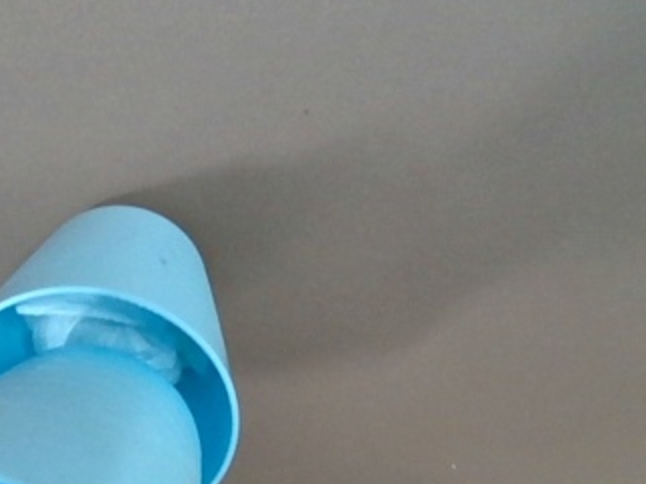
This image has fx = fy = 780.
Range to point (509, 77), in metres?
That's 0.257 m.
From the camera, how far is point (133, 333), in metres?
Depth: 0.193 m.
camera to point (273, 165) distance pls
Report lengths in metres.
Estimated at 0.255 m.
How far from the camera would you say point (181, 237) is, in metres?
Close to 0.250 m.
